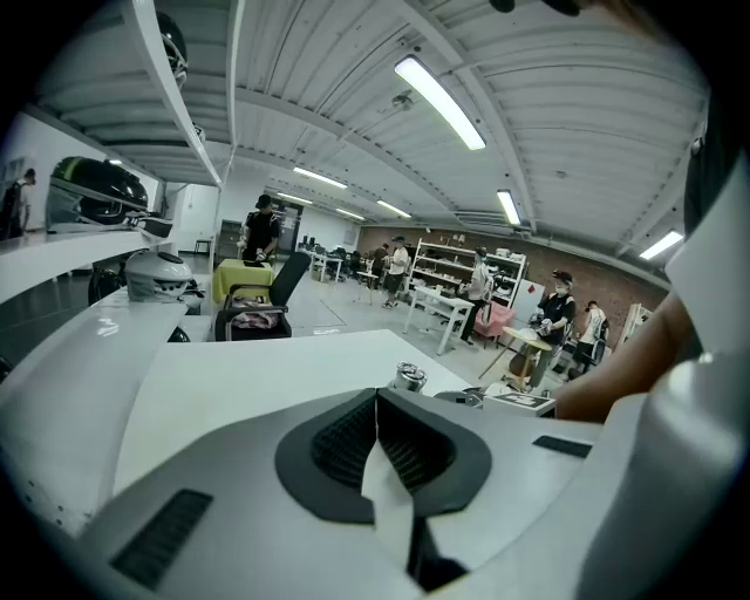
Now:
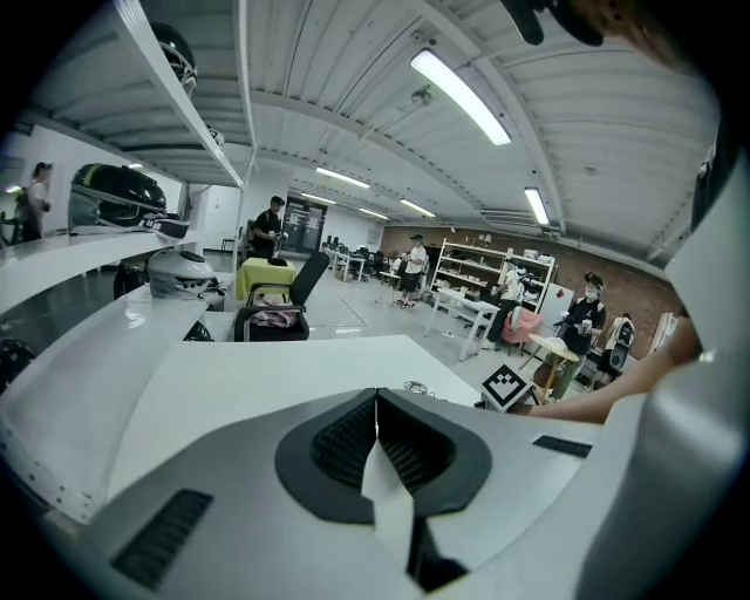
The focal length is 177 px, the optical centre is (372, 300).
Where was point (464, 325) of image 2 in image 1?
[441, 321]
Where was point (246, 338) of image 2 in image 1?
[229, 340]
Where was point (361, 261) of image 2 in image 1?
[338, 262]
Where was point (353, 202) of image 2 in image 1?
[329, 202]
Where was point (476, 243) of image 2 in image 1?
[450, 242]
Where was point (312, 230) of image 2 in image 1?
[287, 230]
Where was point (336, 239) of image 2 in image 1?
[313, 240]
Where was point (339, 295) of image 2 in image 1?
[317, 296]
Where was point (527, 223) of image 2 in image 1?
[499, 223]
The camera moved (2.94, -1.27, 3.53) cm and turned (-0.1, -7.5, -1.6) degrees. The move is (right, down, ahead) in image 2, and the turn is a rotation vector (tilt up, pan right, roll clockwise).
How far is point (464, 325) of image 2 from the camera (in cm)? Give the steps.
In image 1: (441, 321)
Lens distortion: small
Without the rotation = (441, 321) rotated by (0.1, 7.5, 1.6) degrees = (469, 324)
Disparity in x = 469 - 464 = 5 px, too small to triangulate
Depth ~ 362.2 cm
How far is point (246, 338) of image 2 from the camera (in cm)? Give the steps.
In image 1: (229, 340)
Lens distortion: too large to triangulate
Depth ~ 91.0 cm
